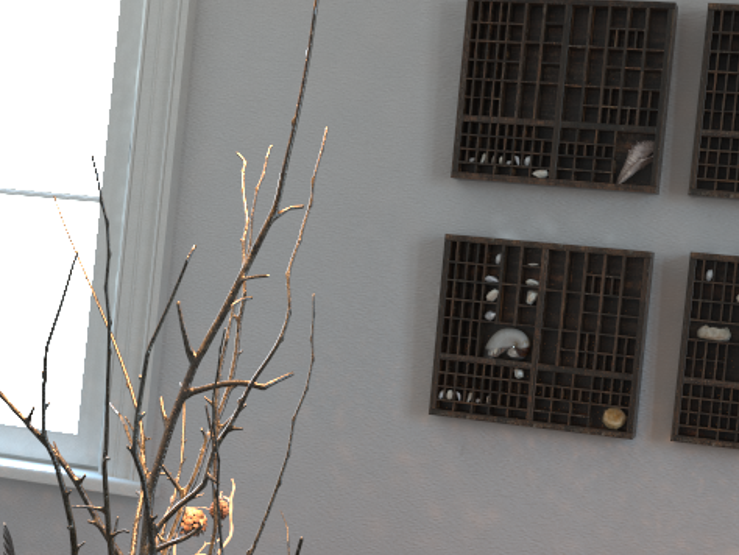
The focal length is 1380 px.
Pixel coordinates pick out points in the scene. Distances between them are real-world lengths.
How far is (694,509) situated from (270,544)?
101 centimetres

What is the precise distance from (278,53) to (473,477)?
1117 mm

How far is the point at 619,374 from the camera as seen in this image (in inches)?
118

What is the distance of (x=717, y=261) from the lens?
117 inches

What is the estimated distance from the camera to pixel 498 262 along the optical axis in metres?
3.10

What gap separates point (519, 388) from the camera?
308 centimetres

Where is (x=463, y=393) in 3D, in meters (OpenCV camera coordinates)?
(0.21, 0.26, 3.12)

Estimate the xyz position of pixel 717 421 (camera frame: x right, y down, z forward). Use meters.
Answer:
(0.76, 0.32, 2.99)

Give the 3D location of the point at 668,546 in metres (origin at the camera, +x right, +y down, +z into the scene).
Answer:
(0.66, 0.60, 3.02)

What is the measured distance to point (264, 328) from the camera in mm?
3340

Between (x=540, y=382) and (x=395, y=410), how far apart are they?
0.36 metres

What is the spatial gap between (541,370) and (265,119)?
92 centimetres

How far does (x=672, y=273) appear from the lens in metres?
3.05

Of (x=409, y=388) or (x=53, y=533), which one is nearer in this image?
(x=409, y=388)

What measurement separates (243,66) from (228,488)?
1.02 meters

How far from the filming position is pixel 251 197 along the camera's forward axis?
3370mm

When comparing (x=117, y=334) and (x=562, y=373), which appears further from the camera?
(x=117, y=334)

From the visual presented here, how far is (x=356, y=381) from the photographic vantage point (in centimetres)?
326

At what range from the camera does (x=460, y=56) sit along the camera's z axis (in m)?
3.23

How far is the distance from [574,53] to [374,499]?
112cm
